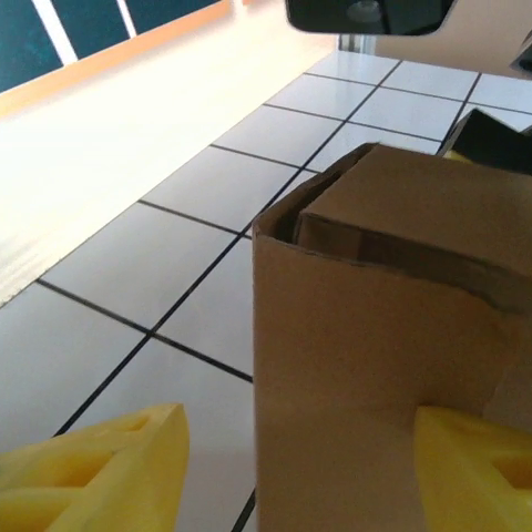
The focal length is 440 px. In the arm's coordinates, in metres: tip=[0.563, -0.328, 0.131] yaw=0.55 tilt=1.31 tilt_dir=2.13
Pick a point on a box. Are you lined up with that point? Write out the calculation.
Box: pixel (422, 279)
Spot straight below the gripper: (300, 428)
Offset right in the picture ~ 0.021 m
Offset up in the picture ~ 0.004 m
Picture right, in the arm's axes = (cos(yaw), sin(yaw)) = (cos(0.55), sin(0.55)) = (0.853, 0.523)
Picture up, in the arm's axes = (-sin(yaw), cos(yaw)) = (-0.523, 0.853)
Move = offset right * picture right + offset up * picture up = 0.021 * (0.853, 0.523) + 0.004 * (-0.523, 0.853) = (0.016, 0.014) m
Goal = tip + move = (0.563, -0.328) + (0.016, 0.014) = (0.579, -0.314) m
Distance to move = sqrt(0.016**2 + 0.014**2) = 0.021 m
Lined up (within 0.02 m)? 0.021 >= 0.02, so no
